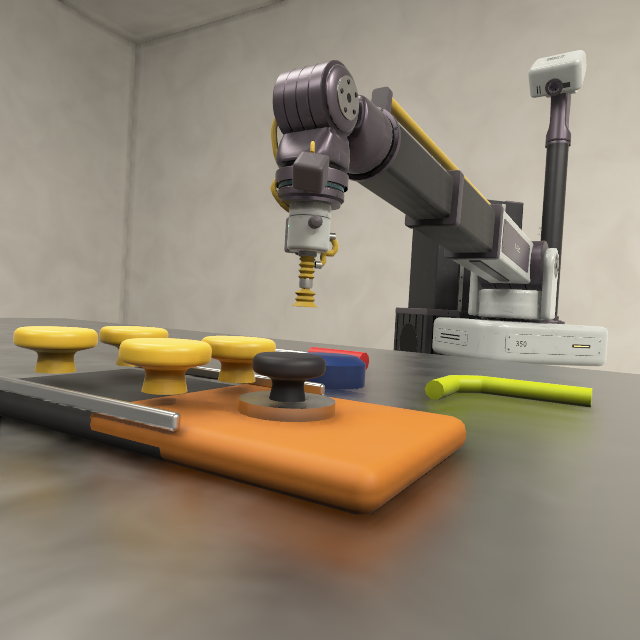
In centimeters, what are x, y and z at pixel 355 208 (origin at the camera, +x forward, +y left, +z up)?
(364.7, -24.6, 77.4)

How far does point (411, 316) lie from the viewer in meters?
1.405

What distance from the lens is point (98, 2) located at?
162.78 inches

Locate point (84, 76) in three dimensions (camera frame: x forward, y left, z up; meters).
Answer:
(4.372, 1.960, 2.027)

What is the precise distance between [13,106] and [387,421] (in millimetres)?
4611

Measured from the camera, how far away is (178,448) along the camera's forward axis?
0.700 feet

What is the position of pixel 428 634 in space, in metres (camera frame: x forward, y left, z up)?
(0.115, -0.024, -0.069)

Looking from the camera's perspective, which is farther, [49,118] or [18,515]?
[49,118]

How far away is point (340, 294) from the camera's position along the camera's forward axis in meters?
3.703

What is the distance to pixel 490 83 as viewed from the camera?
318.9cm

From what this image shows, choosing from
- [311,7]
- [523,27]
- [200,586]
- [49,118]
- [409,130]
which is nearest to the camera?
[200,586]

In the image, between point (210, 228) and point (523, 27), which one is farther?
point (210, 228)

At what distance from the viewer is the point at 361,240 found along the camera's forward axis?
3623mm

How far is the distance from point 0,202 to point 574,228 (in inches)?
153.48

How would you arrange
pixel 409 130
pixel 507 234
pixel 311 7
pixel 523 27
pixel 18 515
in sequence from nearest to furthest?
pixel 18 515
pixel 409 130
pixel 507 234
pixel 523 27
pixel 311 7

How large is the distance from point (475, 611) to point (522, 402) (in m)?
0.339

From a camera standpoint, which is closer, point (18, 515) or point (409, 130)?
point (18, 515)

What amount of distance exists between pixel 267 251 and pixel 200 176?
37.95 inches

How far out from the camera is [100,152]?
4545 mm

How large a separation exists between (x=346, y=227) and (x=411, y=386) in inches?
128.63

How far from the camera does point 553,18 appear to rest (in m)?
3.013

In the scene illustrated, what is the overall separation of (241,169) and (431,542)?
4244 mm

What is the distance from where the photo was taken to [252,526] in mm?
166
